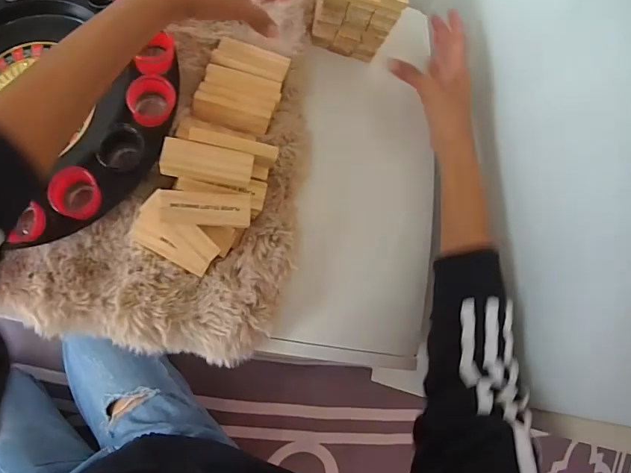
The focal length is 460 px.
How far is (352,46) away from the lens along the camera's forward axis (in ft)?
1.474

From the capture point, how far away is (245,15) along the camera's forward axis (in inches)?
12.57

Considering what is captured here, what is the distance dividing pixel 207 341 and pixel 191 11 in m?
0.253

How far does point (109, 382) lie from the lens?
543 millimetres

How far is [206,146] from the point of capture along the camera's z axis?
1.087ft

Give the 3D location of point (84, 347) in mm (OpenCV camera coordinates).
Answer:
(-327, 164, 587)

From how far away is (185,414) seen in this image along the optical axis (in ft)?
1.770

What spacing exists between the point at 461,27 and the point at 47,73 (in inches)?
15.87

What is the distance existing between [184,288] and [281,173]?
12.8 cm

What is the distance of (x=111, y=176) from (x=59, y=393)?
0.492 metres

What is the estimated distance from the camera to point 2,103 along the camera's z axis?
19.8cm

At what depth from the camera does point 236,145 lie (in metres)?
0.338

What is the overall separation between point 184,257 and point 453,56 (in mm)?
333

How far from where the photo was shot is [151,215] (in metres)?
0.332

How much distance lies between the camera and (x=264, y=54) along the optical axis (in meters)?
0.409

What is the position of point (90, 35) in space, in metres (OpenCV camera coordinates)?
(-0.125, -0.120, 0.226)

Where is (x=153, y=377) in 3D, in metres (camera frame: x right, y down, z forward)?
(-0.213, 0.194, 0.574)
